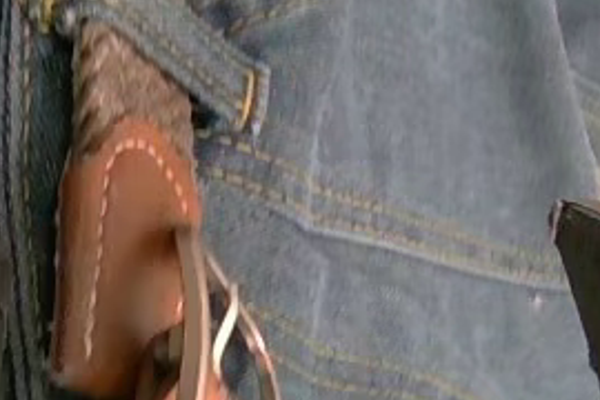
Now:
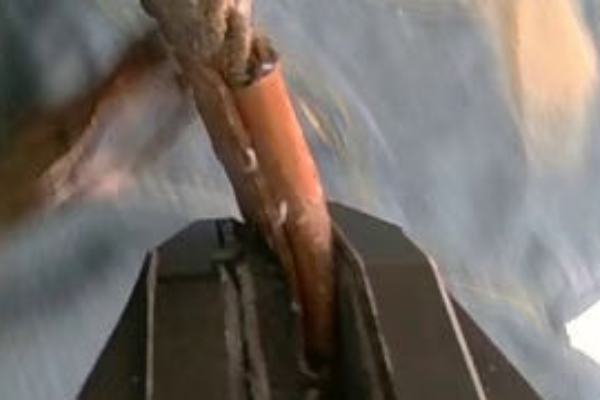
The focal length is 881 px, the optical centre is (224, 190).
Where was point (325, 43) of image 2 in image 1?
[478, 347]
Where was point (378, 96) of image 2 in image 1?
[520, 391]
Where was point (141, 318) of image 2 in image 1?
on the gripper
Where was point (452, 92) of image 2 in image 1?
[580, 370]
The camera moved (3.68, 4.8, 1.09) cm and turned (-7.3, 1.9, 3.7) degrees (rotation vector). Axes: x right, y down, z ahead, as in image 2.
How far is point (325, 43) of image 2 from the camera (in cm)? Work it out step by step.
In image 1: (478, 347)
Lens distortion: small
Corrected for the turn = (478, 347) rotated by (7.3, -1.9, -3.7) degrees = (449, 217)
Disparity in y = 217 − 43 = 174 px
Pixels from centre = 217 − 190 = 27 px
Depth = (focal length × move down − pixels from centre × move ahead) / disparity = (881 × 4.8 − 27 × 1.09) / 174 = (4228.8 − 29.43) / 174 = 4199.37 / 174 = 24.1 cm
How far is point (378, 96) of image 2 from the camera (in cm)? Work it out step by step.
In image 1: (520, 391)
Lens distortion: small
Corrected for the turn = (520, 391) rotated by (7.3, -1.9, -3.7) degrees = (491, 256)
Disparity in y = 256 − 96 = 160 px
Pixels from centre = 256 − 190 = 66 px
Depth = (focal length × move down − pixels from centre × move ahead) / disparity = (881 × 4.8 − 66 × 1.09) / 160 = (4228.8 − 71.94) / 160 = 4156.86 / 160 = 26.0 cm
